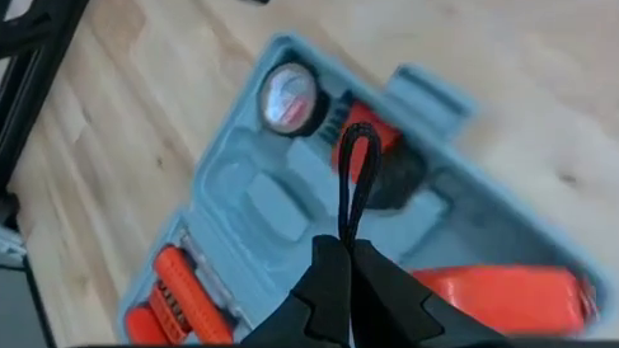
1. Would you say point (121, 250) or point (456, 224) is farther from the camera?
That would be point (121, 250).
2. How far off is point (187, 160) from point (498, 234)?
Around 222 millimetres.
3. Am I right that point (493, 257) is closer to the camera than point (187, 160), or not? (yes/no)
Yes
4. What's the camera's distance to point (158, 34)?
Roughly 346 millimetres.
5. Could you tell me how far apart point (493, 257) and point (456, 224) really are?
Just about 21 millimetres.
